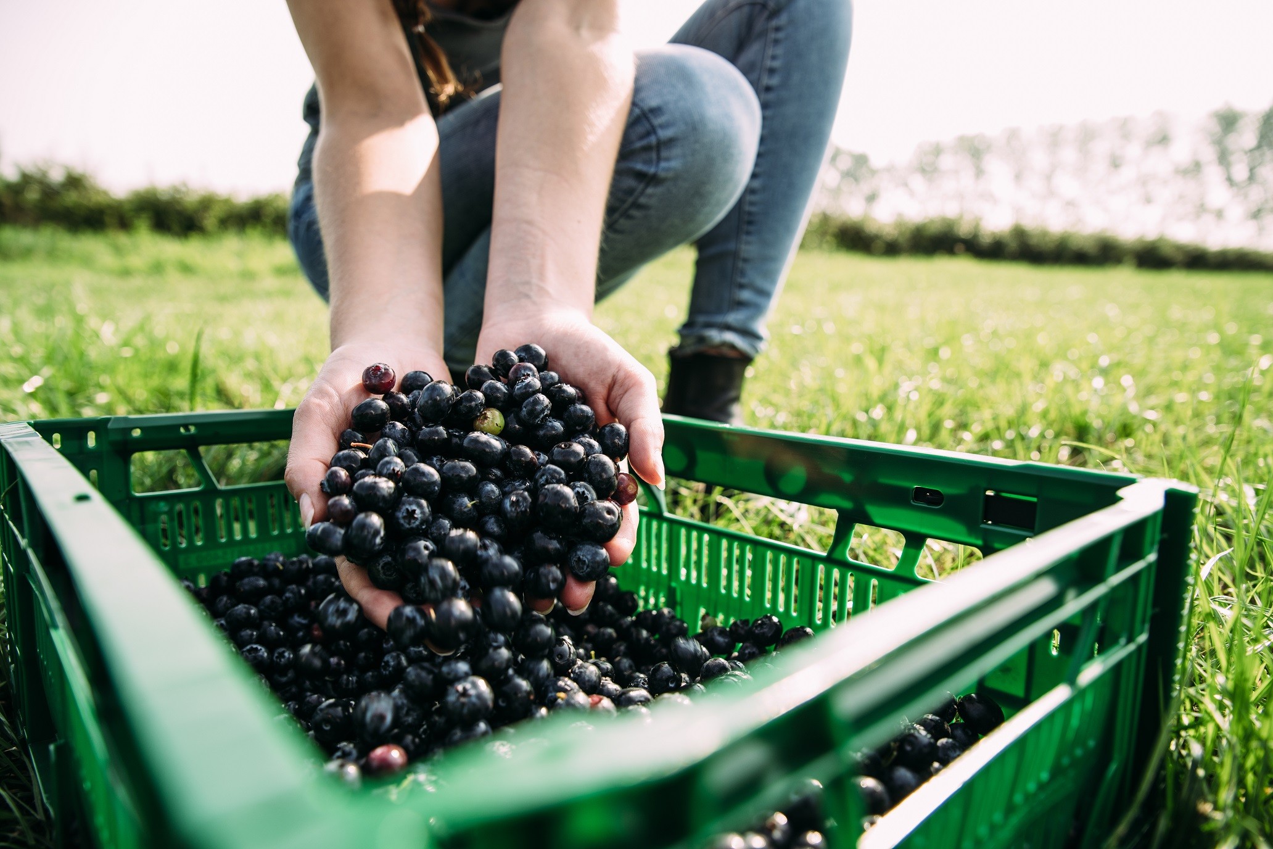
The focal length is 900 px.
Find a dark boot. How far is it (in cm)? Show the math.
Pixel: (705, 386)
Edge pixels: (667, 383), (741, 389)
Apparent size = √((741 − 667)² + (389 − 383)²) = 74 px
Real size ≈ 8.5 cm
Depth = focal length × real size / apparent size = 900 × 8.5 / 74 = 103.4 cm
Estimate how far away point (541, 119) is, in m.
0.83
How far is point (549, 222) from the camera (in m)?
0.80
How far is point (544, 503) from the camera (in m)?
0.59
